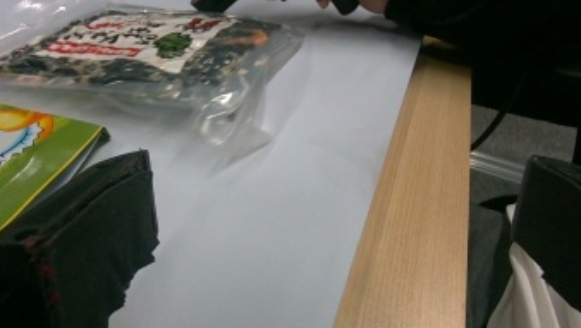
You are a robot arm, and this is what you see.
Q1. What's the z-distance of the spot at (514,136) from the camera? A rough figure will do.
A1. 127 cm

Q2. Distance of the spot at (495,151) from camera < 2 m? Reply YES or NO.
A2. YES

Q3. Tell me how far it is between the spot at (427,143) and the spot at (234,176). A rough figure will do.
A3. 15 cm

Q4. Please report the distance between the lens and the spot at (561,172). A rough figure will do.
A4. 8 cm

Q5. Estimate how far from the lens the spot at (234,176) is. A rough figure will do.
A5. 21 cm

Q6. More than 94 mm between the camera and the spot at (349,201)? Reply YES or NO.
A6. YES

